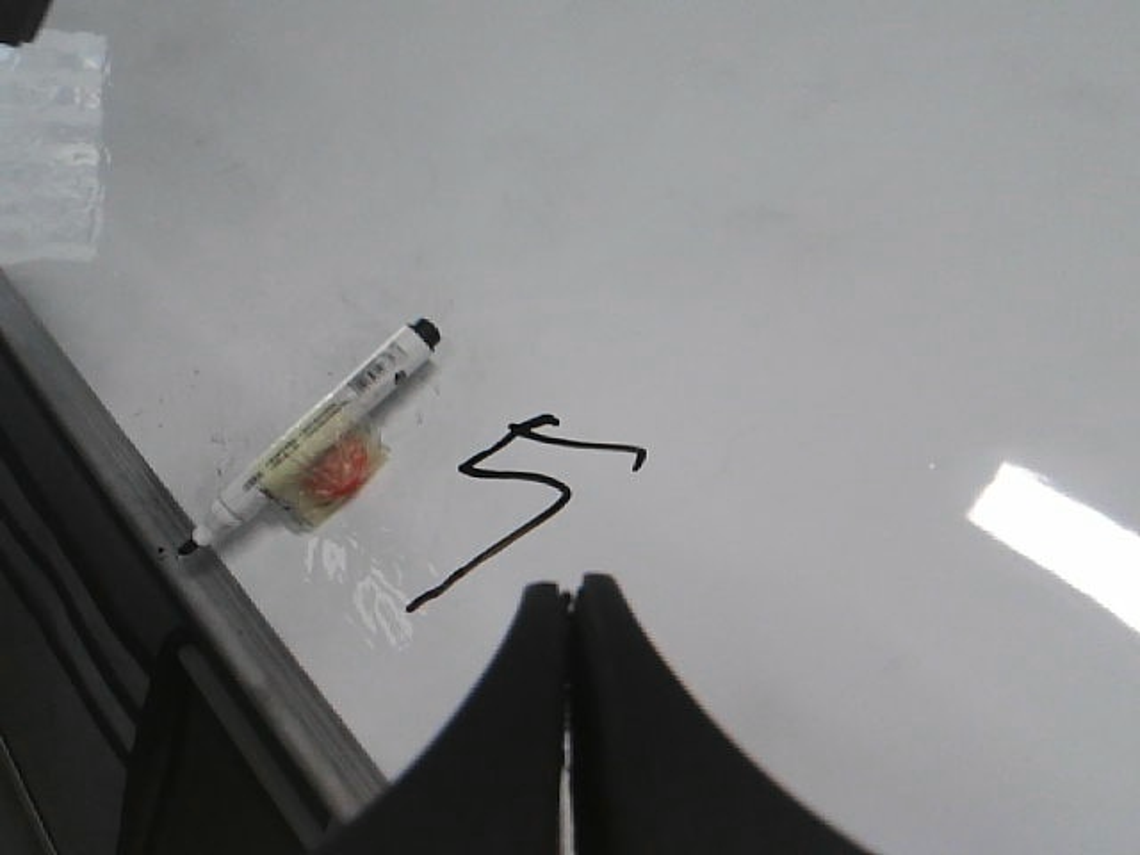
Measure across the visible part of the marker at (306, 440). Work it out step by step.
Physical size ≈ 13.5 cm
Endpoints: (181, 553), (434, 326)
Size in the image = √((434 − 181)² + (553 − 326)²) = 340 px
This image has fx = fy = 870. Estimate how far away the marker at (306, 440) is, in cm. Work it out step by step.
Distance = focal length × physical size / size in the image = 870 × 13.5 / 340 = 34.5 cm
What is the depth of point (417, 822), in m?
0.064
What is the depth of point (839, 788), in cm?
26.4
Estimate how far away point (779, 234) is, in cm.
36.2
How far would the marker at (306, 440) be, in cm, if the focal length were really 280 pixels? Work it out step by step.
Distance = focal length × physical size / size in the image = 280 × 13.5 / 340 = 11.1 cm
